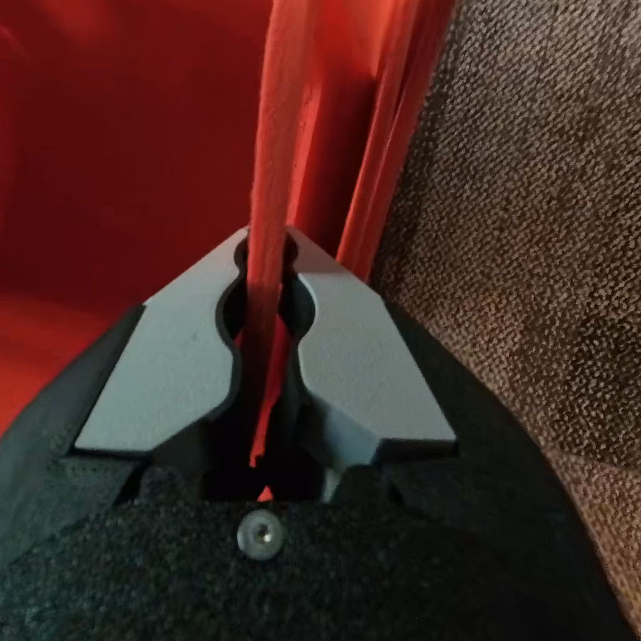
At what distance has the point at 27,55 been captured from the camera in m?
0.201

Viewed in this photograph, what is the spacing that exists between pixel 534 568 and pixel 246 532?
37 mm

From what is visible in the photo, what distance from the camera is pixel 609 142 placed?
40.2 centimetres

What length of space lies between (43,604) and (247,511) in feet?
0.082

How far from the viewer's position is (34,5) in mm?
171

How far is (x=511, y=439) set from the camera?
0.073 meters

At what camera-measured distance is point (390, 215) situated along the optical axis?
0.415 m

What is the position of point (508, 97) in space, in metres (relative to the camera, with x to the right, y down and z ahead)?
(0.188, -0.231, 0.394)

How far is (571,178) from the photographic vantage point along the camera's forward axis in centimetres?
40.8

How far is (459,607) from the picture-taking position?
5.1 cm

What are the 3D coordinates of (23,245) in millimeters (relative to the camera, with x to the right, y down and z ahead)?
(-213, -54, 242)

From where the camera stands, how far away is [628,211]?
0.413 meters

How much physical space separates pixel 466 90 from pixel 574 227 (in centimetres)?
17.7

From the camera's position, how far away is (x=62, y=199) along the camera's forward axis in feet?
0.752

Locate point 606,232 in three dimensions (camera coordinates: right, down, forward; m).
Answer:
(0.278, -0.093, 0.417)

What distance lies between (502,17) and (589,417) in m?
0.416

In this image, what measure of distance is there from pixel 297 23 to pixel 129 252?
0.207 m

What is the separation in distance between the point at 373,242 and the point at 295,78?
0.068 meters
